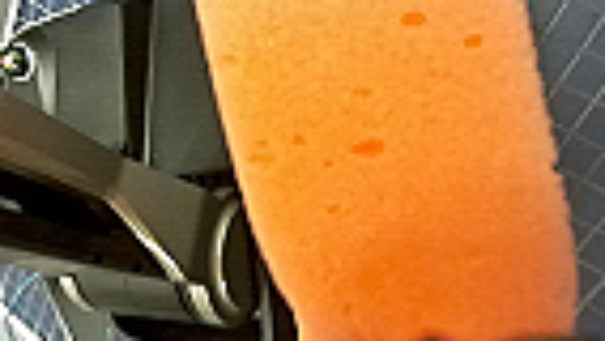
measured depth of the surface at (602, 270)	540 millimetres
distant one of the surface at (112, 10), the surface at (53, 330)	the surface at (53, 330)
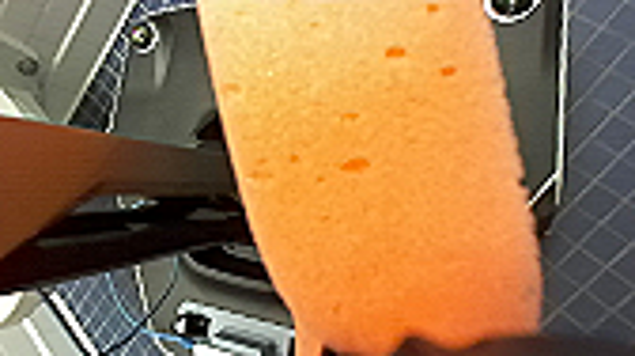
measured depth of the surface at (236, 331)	430 millimetres
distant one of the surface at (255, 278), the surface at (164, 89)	the surface at (164, 89)
